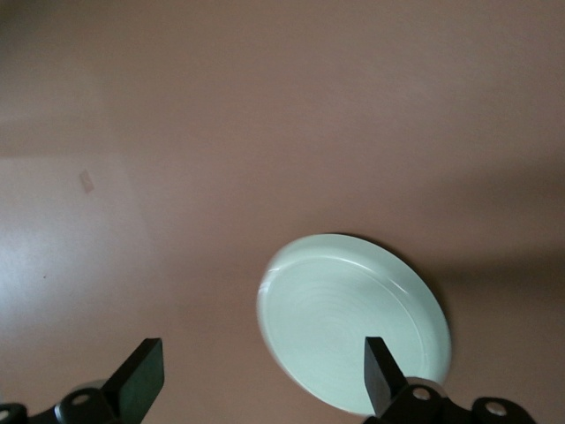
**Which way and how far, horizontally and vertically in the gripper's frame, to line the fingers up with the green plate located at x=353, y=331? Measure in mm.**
right: 70mm and down: 51mm

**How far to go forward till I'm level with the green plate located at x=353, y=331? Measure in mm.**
131mm

